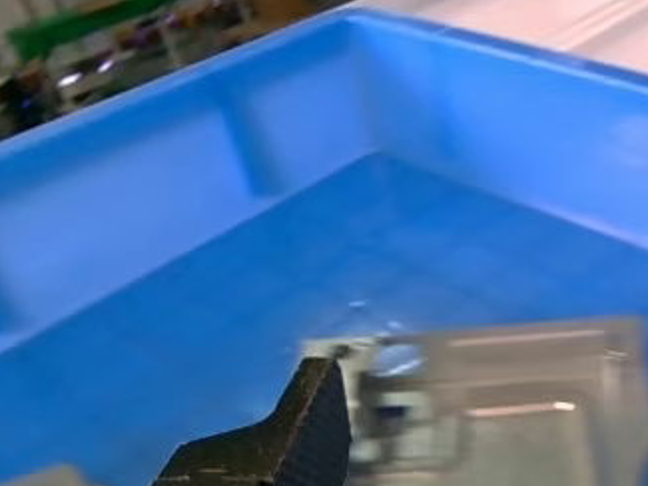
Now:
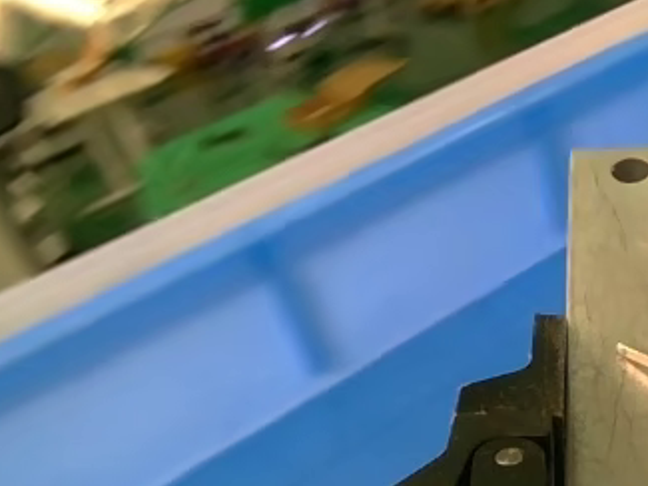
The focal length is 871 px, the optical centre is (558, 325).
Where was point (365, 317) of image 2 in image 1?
[46, 280]
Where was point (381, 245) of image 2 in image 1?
[62, 207]
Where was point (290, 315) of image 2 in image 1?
out of view
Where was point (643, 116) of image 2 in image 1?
[334, 89]
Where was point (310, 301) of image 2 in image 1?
out of view
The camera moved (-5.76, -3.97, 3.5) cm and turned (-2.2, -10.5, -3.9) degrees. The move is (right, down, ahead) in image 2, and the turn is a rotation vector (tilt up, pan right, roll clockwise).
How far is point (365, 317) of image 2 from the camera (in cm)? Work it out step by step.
Same point in image 1: (46, 280)
Lens distortion: small
Corrected for the turn = (46, 280) rotated by (2.2, 10.5, 3.9) degrees = (245, 225)
Disparity in x = 245 - 365 = -120 px
Pixels from centre = 245 - 558 = -313 px
Depth = (focal length * move right - pixels from centre * move ahead) / disparity = (871 * (-5.76) - (-313) * 3.5) / (-120) = (-5016.96 - (-1095.5)) / (-120) = -3921.46 / (-120) = 32.7 cm
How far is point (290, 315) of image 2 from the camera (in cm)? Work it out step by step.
Same point in image 1: out of view, so can't triangulate
Estimated depth: about 30.9 cm
